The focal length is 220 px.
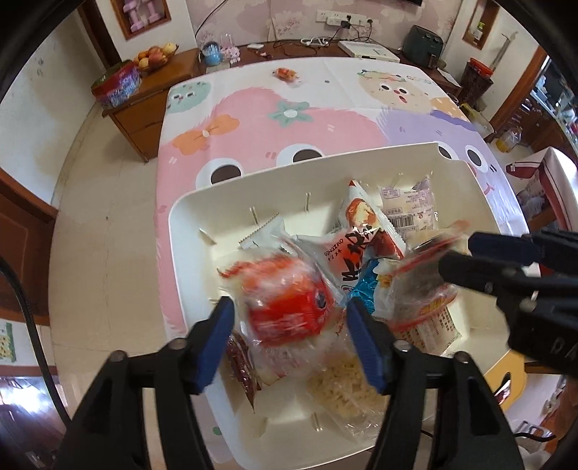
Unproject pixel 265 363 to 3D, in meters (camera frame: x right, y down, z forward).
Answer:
(-0.021, 0.112, 0.189)

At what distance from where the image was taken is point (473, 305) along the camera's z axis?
208mm

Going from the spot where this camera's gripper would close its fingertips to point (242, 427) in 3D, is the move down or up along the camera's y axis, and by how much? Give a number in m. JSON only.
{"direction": "down", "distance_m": 0.125}

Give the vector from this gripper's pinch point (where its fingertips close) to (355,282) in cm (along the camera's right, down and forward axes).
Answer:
(6.1, -0.2, 6.0)

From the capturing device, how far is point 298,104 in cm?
31.8

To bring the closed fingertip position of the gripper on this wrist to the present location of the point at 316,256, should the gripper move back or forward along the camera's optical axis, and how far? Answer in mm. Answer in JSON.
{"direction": "forward", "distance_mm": 69}

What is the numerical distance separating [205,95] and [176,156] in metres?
0.161

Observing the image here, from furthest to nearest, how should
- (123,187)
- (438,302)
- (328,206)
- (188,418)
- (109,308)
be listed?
(123,187)
(109,308)
(328,206)
(438,302)
(188,418)

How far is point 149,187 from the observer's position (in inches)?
40.97

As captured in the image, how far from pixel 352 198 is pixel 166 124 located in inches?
13.70

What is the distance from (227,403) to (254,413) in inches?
2.59

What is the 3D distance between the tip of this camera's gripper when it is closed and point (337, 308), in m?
0.081

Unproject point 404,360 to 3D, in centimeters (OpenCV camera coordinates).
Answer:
(4.1, 4.0, 6.2)

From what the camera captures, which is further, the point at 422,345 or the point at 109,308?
the point at 109,308

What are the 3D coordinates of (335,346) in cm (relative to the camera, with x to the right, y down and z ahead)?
(4.3, 9.1, 18.3)

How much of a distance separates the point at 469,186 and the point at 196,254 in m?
0.307

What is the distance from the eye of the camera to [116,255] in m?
0.924

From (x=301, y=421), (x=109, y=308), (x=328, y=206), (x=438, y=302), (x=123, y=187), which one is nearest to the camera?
(x=438, y=302)

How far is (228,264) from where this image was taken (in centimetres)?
23.7

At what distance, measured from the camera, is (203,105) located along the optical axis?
1.072ft

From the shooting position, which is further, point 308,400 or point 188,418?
point 308,400

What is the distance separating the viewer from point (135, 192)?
1.036m

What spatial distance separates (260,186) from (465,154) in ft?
1.302

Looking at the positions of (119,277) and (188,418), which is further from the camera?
(119,277)

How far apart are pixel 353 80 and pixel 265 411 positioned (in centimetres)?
55.9

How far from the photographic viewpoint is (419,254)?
0.156m

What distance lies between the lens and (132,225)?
0.974 metres
